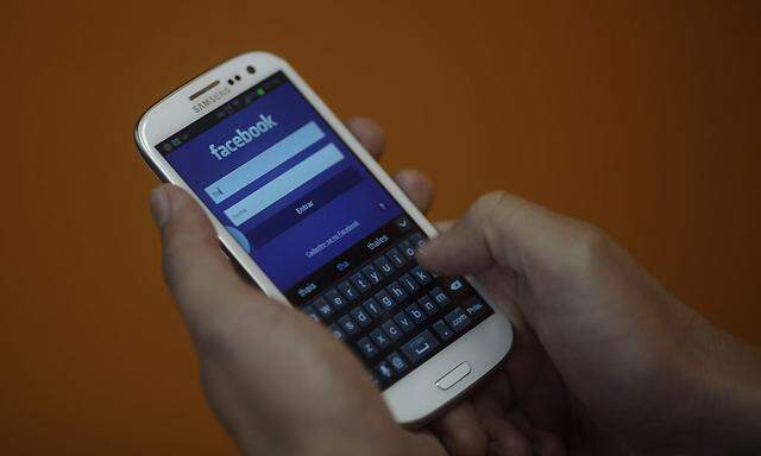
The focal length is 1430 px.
the white smartphone located at 325,227 distance from lens ... 466 mm.
the spot at 37,30 distance from lens ... 560 mm.
the spot at 226,134 distance from lens ... 468 mm.
the spot at 576,122 distance from lens ... 583 mm.
the spot at 501,32 distance from lens ... 591 mm.
